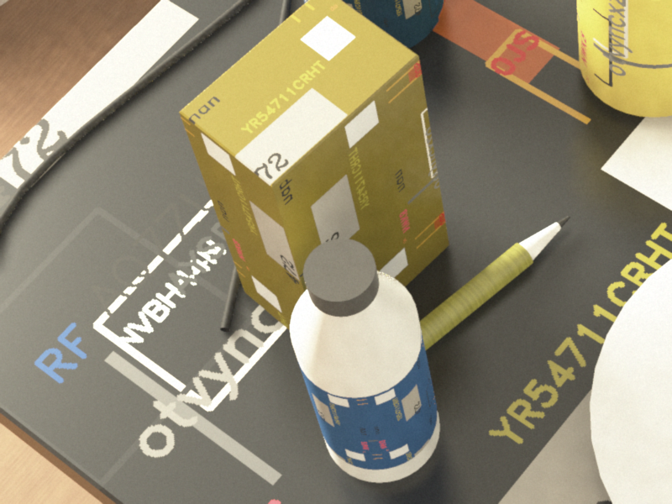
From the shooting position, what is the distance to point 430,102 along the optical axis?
97.0 centimetres

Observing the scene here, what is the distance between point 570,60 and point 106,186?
25.8 centimetres

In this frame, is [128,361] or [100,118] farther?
[100,118]

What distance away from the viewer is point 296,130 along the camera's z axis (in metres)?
0.773

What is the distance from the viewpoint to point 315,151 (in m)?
0.770

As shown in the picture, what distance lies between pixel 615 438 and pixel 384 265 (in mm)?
139

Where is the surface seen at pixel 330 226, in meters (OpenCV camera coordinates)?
(-0.002, -0.012, 0.818)

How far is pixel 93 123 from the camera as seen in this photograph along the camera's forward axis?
3.243ft

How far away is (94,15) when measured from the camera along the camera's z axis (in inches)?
82.07

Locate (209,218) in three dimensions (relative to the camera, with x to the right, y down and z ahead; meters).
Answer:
(-0.066, -0.017, 0.951)

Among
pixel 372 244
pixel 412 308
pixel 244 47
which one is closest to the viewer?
pixel 412 308

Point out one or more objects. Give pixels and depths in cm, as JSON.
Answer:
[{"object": "bottle", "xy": [364, 364], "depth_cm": 76.5}, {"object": "box", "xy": [319, 153], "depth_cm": 77.3}]

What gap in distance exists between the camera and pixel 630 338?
86.5cm

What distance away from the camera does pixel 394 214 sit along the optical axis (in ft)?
2.813

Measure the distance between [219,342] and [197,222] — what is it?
7.4 centimetres

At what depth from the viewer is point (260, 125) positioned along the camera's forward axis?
2.550 feet

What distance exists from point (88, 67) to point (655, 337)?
4.206ft

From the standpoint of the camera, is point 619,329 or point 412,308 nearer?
point 412,308
